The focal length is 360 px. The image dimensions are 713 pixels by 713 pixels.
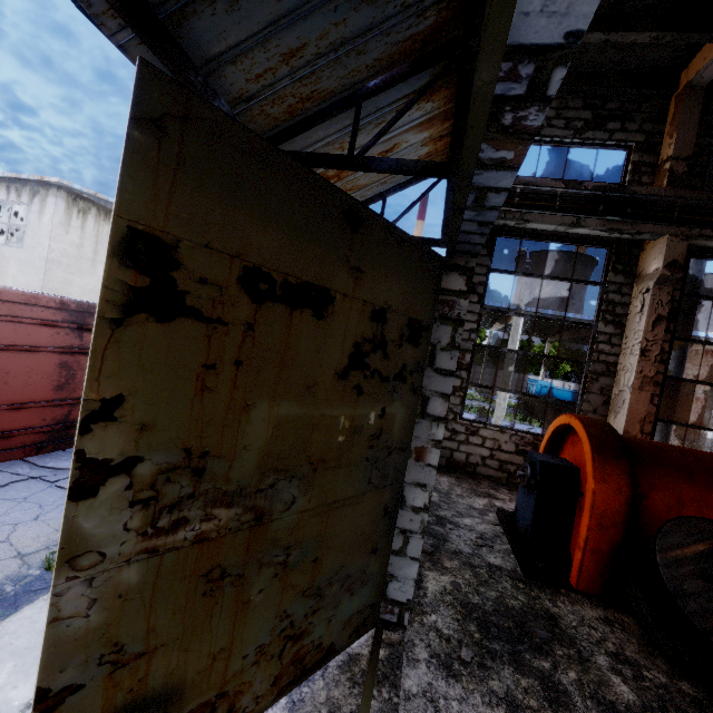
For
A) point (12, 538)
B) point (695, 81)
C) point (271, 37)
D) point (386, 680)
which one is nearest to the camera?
point (271, 37)

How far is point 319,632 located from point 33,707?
196 centimetres

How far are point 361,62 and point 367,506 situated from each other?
3.35m

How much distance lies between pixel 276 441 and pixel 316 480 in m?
0.56

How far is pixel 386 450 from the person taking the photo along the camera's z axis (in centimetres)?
333

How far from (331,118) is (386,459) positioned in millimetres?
2809

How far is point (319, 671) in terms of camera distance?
3189 millimetres

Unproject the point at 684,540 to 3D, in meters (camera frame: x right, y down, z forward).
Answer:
(3.78, 2.13, 4.11)

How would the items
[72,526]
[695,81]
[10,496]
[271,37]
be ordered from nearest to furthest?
[72,526], [271,37], [10,496], [695,81]

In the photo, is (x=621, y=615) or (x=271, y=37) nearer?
(x=271, y=37)

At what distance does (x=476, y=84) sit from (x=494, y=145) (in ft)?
1.48

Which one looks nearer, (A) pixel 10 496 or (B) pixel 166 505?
(B) pixel 166 505

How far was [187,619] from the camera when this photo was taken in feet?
6.82

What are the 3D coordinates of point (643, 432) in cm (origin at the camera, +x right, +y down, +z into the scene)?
(705, 188, 877)

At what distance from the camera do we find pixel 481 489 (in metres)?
8.46

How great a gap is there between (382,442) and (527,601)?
3354 mm

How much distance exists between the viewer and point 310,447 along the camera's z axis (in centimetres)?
260

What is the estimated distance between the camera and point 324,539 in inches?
113

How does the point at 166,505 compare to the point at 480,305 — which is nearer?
the point at 166,505

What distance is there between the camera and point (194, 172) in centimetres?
174

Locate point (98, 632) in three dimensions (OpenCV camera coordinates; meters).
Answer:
(-1.25, 1.34, 1.73)

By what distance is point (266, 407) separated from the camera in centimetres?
226

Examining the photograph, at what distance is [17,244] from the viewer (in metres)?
36.8
